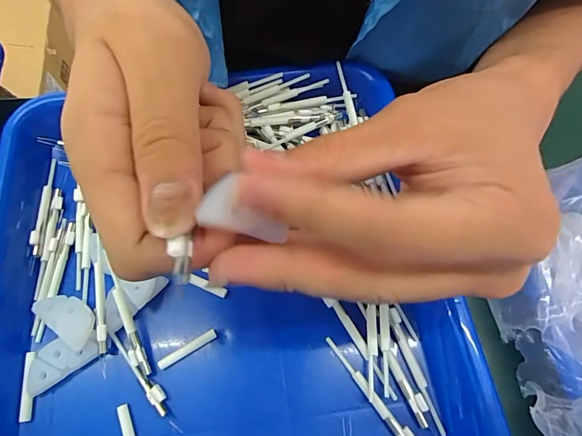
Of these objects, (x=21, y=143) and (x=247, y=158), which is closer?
(x=247, y=158)

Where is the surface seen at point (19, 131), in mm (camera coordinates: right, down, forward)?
(-172, -55, 231)

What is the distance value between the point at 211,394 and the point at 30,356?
0.10 m

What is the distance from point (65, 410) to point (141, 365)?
0.150ft

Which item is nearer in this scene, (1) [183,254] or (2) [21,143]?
(1) [183,254]

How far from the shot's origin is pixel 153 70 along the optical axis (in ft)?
0.39

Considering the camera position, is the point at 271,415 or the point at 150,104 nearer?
the point at 150,104

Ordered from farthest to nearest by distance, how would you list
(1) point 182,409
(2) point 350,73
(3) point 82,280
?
(2) point 350,73
(3) point 82,280
(1) point 182,409

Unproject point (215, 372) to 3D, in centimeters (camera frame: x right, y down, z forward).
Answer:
(-4.1, 8.3, 20.1)

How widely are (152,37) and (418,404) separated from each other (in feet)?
0.66

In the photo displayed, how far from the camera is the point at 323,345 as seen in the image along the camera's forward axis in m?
0.21

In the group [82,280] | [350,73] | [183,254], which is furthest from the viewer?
[350,73]

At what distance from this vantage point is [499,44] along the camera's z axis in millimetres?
230

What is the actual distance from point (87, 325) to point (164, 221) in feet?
0.40

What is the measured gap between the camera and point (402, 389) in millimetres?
198

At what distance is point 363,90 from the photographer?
25.6cm

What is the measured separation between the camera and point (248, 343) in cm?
20.7

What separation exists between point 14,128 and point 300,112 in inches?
7.16

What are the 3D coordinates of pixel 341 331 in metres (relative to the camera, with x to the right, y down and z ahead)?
(0.027, 0.062, 0.208)

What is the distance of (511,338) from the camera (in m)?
0.18

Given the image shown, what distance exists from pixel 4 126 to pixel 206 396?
0.21 m

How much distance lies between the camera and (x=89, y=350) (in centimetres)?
19.3

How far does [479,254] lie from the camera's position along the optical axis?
11.7 cm
